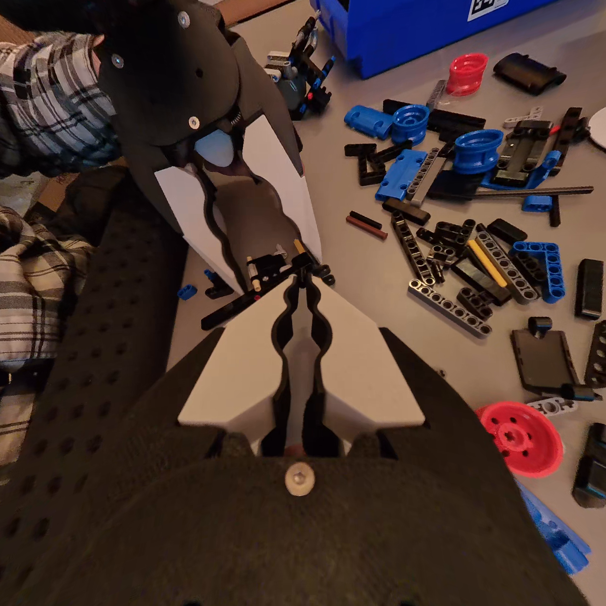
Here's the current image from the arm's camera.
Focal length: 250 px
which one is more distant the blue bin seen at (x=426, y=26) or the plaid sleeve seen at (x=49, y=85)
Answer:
The blue bin is the more distant one.
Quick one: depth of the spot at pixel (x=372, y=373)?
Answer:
Its depth is about 7.6 cm.
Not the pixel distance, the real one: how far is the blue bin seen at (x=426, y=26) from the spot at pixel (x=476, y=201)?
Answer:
My estimate is 22.7 cm.
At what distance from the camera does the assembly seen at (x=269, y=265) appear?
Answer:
I'd say 20.7 cm.
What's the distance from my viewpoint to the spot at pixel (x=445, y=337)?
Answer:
Its depth is about 16.0 cm.
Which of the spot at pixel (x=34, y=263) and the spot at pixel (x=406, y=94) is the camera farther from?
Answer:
Looks like the spot at pixel (x=406, y=94).
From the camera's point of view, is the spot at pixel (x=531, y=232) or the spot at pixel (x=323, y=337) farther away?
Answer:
The spot at pixel (x=531, y=232) is the more distant one.
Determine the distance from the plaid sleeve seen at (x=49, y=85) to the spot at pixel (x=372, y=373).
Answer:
My estimate is 33.1 cm.
